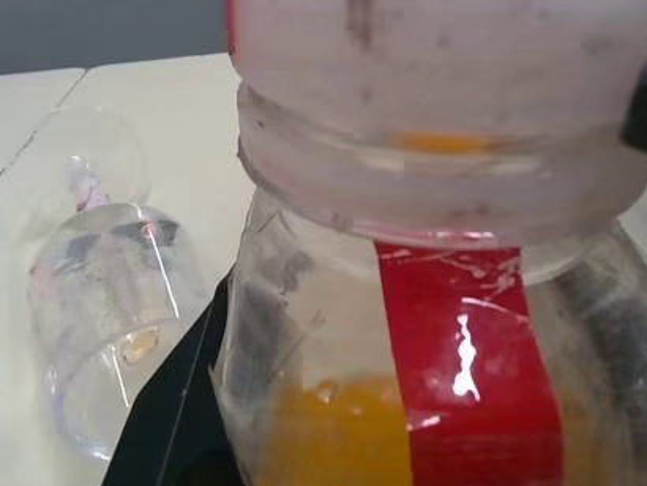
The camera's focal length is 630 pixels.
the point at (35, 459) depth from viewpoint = 235 millimetres.
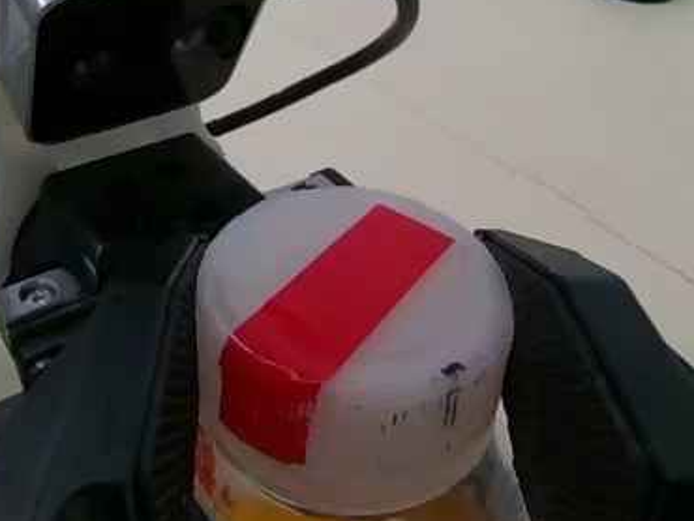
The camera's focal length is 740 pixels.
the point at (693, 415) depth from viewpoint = 68 millimetres.
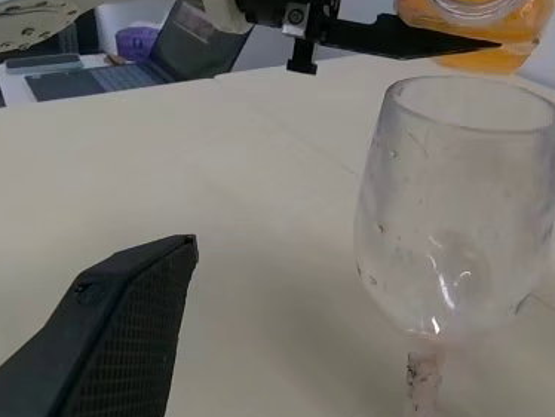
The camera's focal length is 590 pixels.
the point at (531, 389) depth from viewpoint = 301 millimetres.
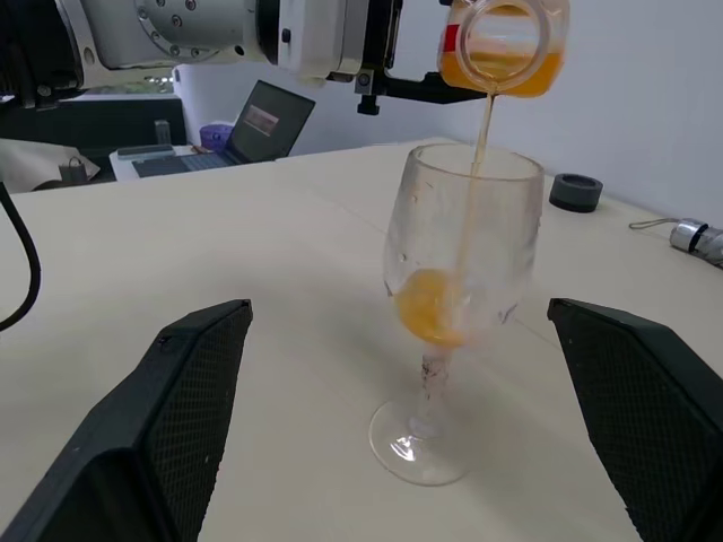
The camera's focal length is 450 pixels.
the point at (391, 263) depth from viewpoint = 217 millimetres.
